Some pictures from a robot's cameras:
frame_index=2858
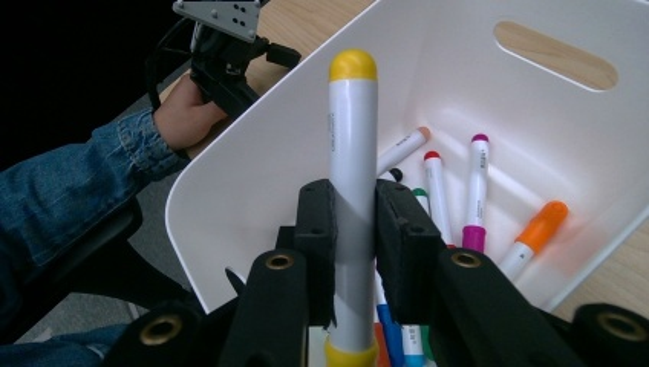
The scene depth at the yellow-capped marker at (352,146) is 8.9 centimeters.
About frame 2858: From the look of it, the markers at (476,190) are 27.7 centimeters from the camera.
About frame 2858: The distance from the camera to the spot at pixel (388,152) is 31.4 centimeters.
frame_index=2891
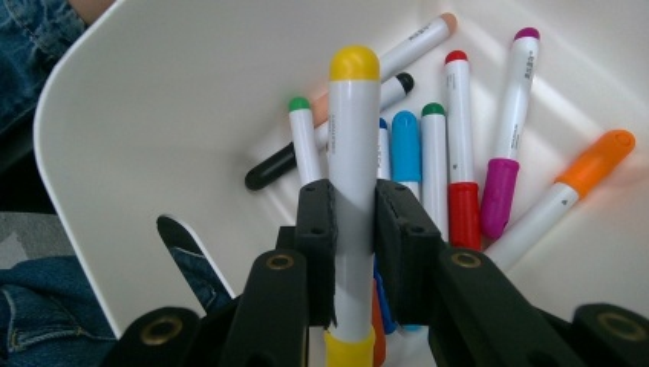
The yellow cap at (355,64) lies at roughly 8.5 centimeters from the camera.
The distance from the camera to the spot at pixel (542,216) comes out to 19.3 centimeters.
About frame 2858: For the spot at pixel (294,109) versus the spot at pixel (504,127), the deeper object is the spot at pixel (504,127).
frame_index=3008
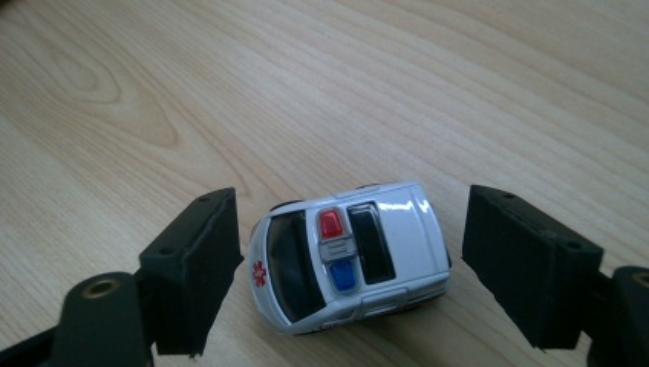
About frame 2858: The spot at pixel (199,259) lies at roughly 19.4 centimeters from the camera.
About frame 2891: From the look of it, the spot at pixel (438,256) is 7.2 centimeters from the camera.
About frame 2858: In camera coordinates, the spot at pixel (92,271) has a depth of 40.7 centimeters.
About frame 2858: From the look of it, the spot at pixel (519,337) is 5.0 centimeters from the camera.
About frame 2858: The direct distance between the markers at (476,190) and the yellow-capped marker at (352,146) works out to 22.3 centimeters.
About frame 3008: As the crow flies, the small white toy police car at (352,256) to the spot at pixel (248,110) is 8.3 centimeters.
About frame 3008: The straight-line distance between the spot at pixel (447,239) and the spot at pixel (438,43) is 9.0 centimeters.
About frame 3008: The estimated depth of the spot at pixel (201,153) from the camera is 14.0 centimeters.
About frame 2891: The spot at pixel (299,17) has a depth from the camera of 17.1 centimeters.
